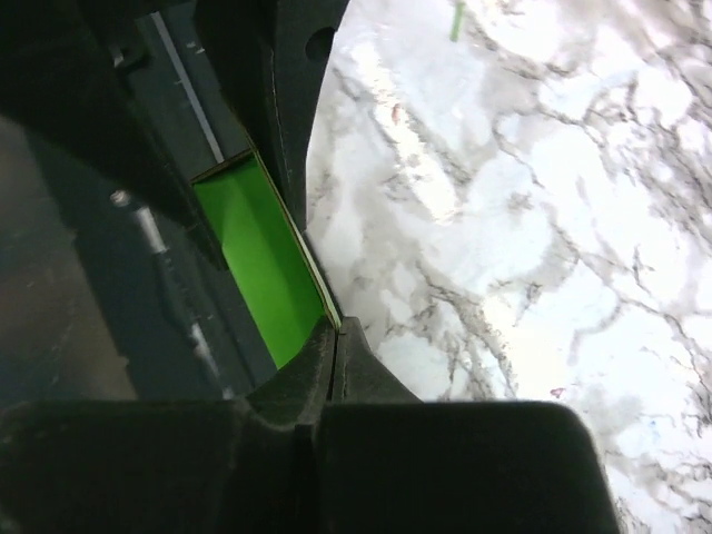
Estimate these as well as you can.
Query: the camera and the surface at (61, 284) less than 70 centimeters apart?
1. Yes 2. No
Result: 1.
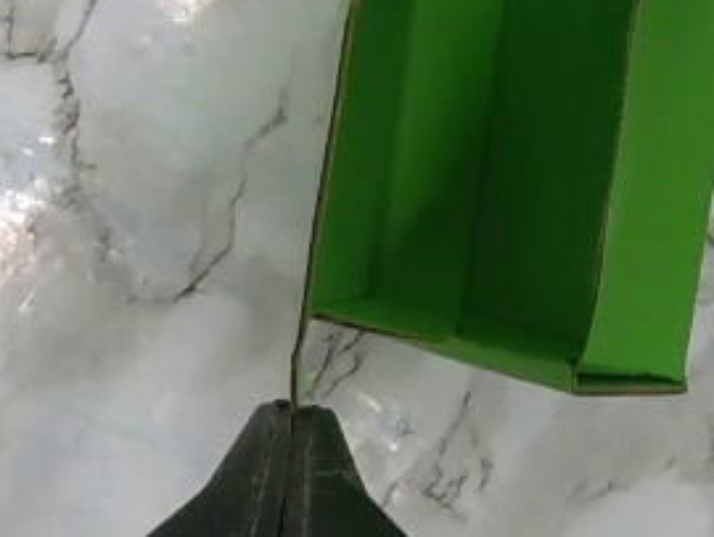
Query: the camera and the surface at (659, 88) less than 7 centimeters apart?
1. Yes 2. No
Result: 2.
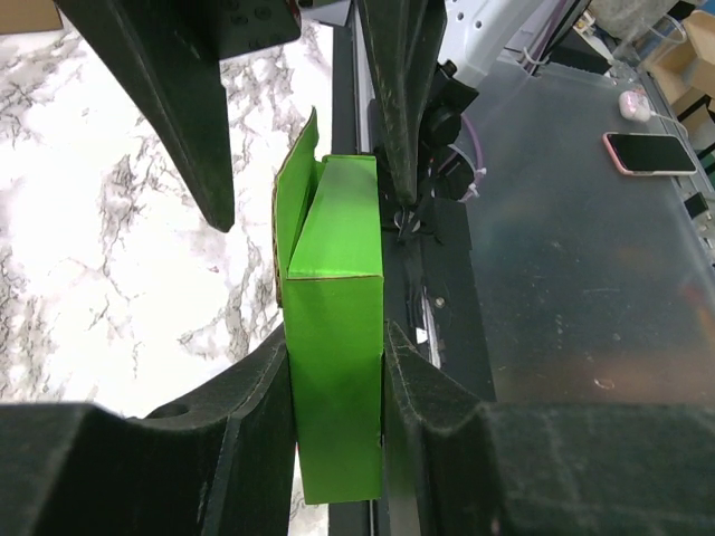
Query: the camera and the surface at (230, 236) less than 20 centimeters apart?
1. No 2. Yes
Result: 1.
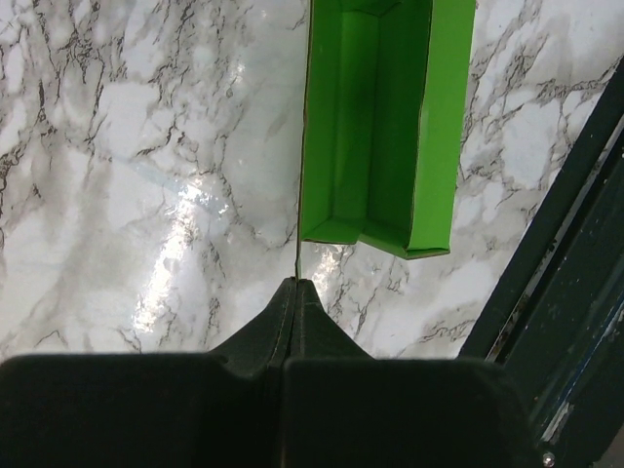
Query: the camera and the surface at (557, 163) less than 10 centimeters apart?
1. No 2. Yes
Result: 1.
